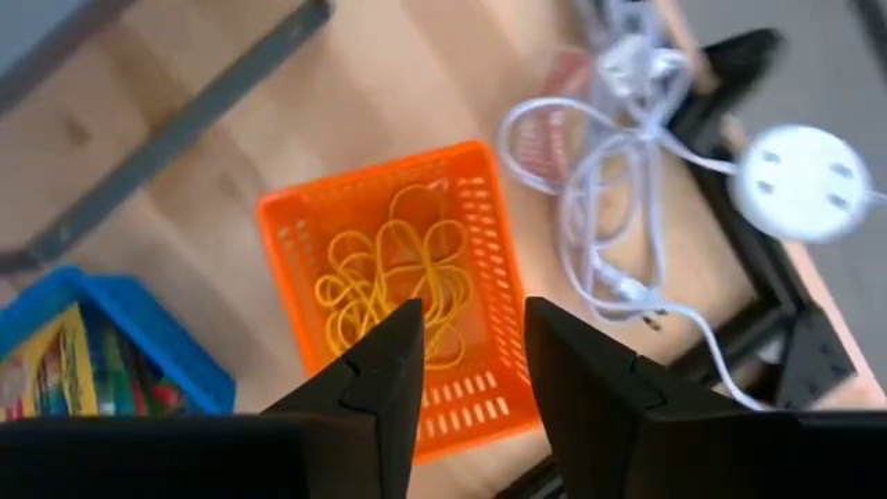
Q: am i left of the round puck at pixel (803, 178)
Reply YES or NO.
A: YES
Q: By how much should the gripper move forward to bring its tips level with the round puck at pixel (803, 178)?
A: 6.3 inches
